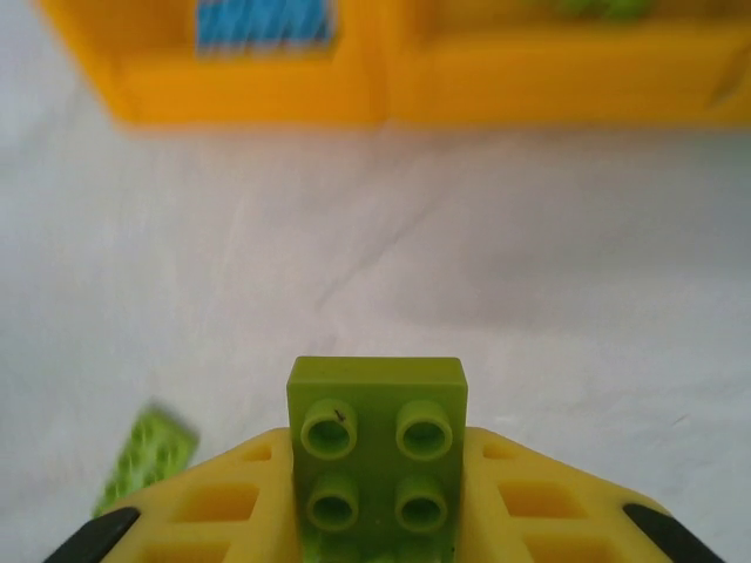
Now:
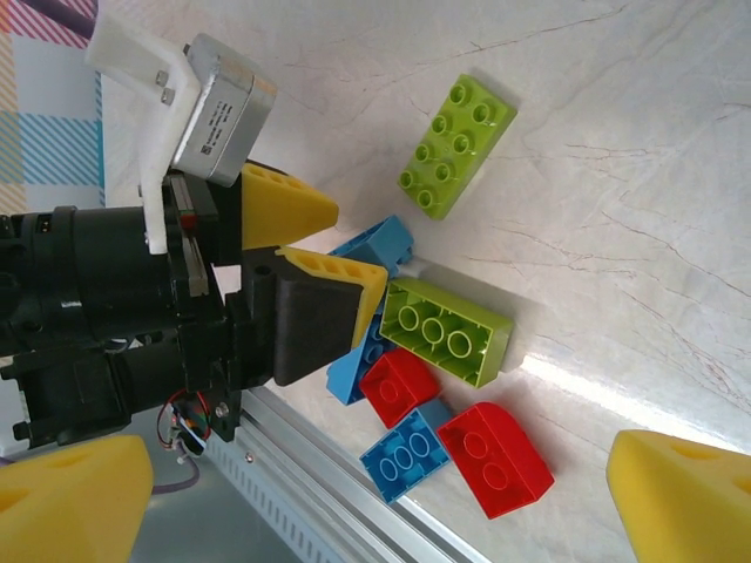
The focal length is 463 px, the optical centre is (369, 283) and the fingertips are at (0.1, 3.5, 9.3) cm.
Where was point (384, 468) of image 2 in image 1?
out of view
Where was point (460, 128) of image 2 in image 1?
[146, 467]
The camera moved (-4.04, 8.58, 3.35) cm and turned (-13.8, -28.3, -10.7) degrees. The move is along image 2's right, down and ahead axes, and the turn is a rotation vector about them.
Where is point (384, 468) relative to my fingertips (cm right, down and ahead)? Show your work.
In image 1: out of view, so can't triangulate
Depth by eye ≈ 26.4 cm
Right of the camera ≈ 0.8 cm
Down from the camera ≈ 10.7 cm
Offset = (right, down, depth) − fingertips = (0.8, 10.7, 26.4) − (0.1, 3.5, 9.3) = (0.7, 7.2, 17.1) cm
Between the fingers? no
